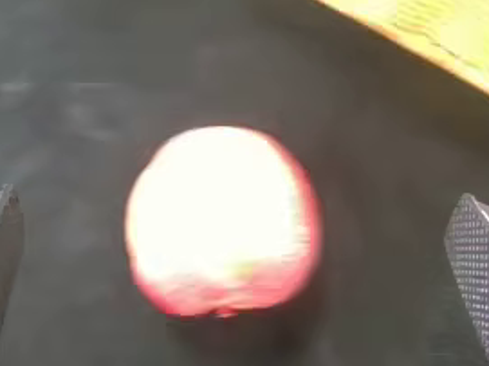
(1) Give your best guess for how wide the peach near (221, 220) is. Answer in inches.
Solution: Around 2.8 inches across.
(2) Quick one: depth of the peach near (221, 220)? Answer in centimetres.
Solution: I'd say 19.2 centimetres.
